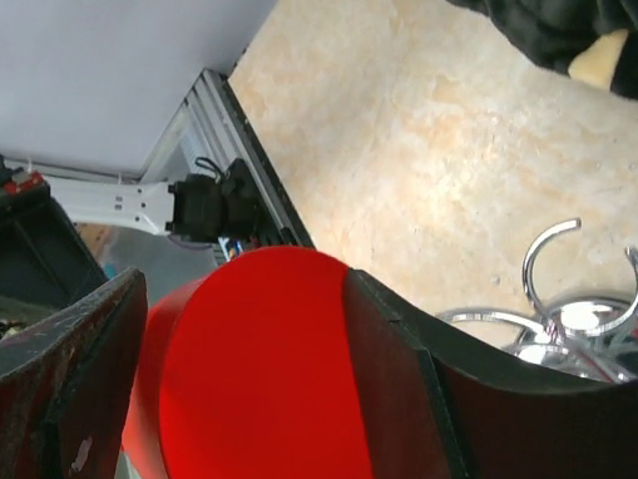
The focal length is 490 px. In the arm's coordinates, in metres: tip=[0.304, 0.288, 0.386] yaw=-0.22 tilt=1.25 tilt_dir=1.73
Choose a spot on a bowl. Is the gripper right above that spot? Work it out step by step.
Bowl: pixel (260, 396)
Going straight down, the gripper lands at: (581, 299)
Error right in the image: about 0.017 m (measured parallel to the ground, though from here the point appears left of the landing spot)
Error up in the image: about -0.031 m
Image right, in the arm's axes = (cos(yaw), sin(yaw)) = (cos(-0.22), sin(-0.22)) = (0.976, -0.218)
Image up, in the arm's axes = (-sin(yaw), cos(yaw)) = (0.218, 0.976)
Move = error right * image right + error up * image up = 0.017 * (0.976, -0.218) + (-0.031) * (0.218, 0.976) = (0.010, -0.034) m
Goal = tip + move = (0.304, 0.288) + (0.010, -0.034) = (0.314, 0.254) m
Length of the move = sqrt(0.010^2 + (-0.034)^2) = 0.035 m
Lined up (within 0.02 m)? 0.035 >= 0.02, so no
